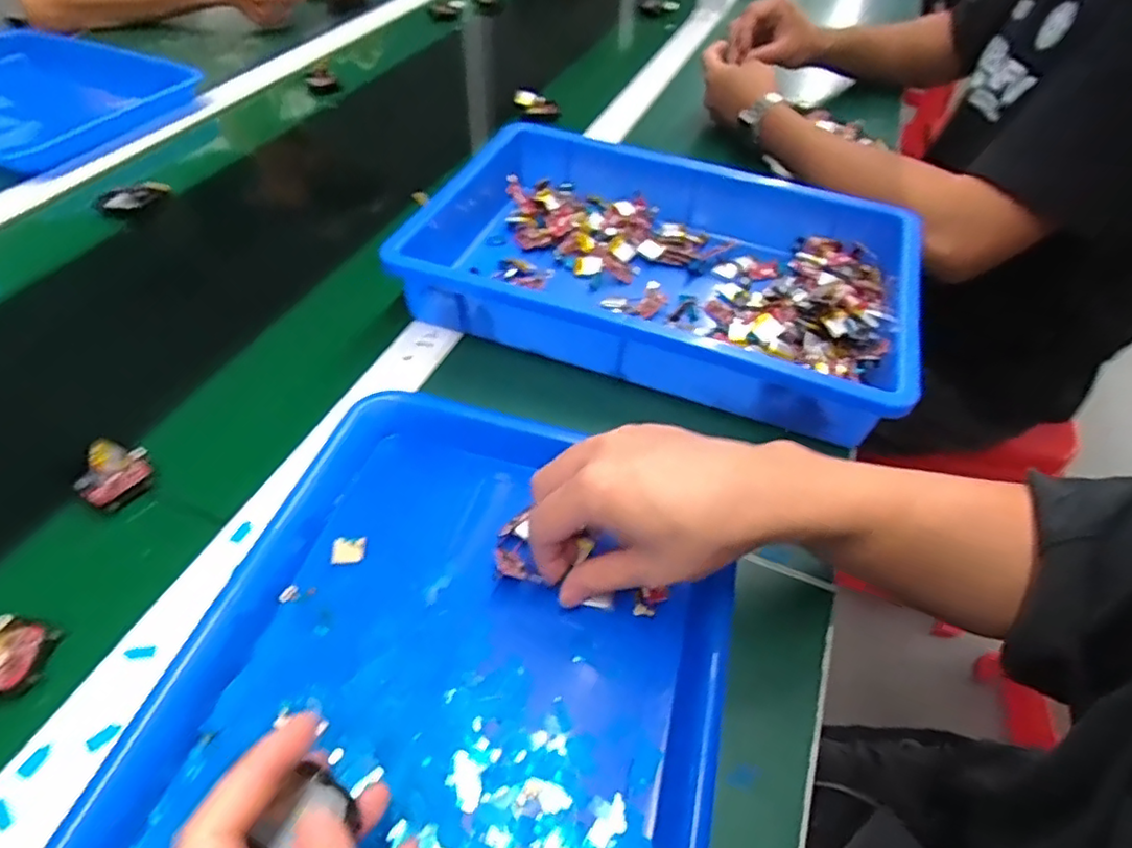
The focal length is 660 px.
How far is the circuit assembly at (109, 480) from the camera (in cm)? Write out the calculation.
Edge pixels: (75, 482), (152, 482)
Physical size ~ 4.7 cm
Size in pixels = 152 - 75 = 77 px
Distance = focal length * physical size / size in pixels = 660 * 4.7 / 77 = 40.3 cm
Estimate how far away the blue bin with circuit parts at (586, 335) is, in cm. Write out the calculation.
Edge pixels: (391, 236), (921, 386)
Physical size ~ 45.1 cm
Size in pixels = sqrt((921 - 391)**2 + (386 - 236)**2) = 551 px
Distance = focal length * physical size / size in pixels = 660 * 45.1 / 551 = 54.0 cm
